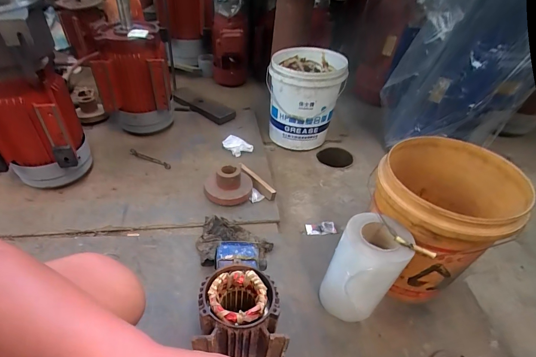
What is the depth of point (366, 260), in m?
0.660
